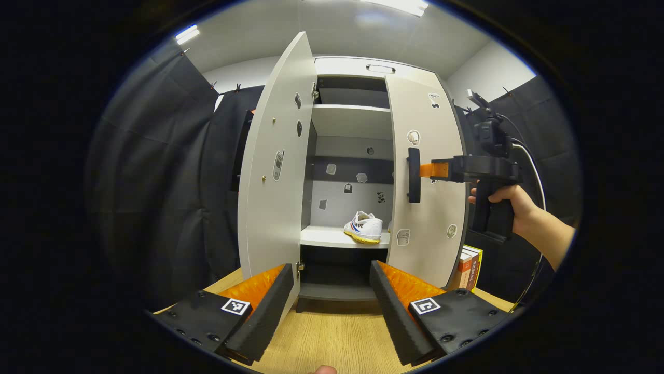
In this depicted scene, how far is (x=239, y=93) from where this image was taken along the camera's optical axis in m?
0.87

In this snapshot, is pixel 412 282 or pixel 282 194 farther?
pixel 282 194

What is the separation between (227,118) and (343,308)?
1.28 m

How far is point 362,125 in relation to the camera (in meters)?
0.57

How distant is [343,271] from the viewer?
0.54m

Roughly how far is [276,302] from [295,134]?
0.31 metres

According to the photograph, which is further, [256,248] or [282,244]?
[282,244]

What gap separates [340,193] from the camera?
2.275 feet

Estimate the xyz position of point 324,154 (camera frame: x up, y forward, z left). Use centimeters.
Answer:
(17.1, 69.2, 2.9)

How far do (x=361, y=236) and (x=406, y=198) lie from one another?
155 millimetres

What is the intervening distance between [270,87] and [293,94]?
3.88 inches

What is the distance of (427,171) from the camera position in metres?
0.32

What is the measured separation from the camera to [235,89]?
882 millimetres

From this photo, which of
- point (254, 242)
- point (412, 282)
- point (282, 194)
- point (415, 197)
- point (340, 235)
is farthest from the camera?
point (340, 235)

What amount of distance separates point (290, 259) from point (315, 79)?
0.58 meters

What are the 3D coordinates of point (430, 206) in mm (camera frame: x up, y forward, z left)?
(-49, 375, -259)

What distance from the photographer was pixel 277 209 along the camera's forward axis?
0.24m

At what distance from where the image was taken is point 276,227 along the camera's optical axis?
240 millimetres

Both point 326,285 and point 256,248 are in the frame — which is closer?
point 256,248

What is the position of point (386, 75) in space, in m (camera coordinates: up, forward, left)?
(0.449, 0.422, -0.192)

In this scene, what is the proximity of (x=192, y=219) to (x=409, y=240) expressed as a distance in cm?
94.3

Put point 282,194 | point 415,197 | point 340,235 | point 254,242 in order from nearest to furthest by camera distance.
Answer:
point 254,242 → point 282,194 → point 415,197 → point 340,235

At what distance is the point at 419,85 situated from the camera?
40.5cm
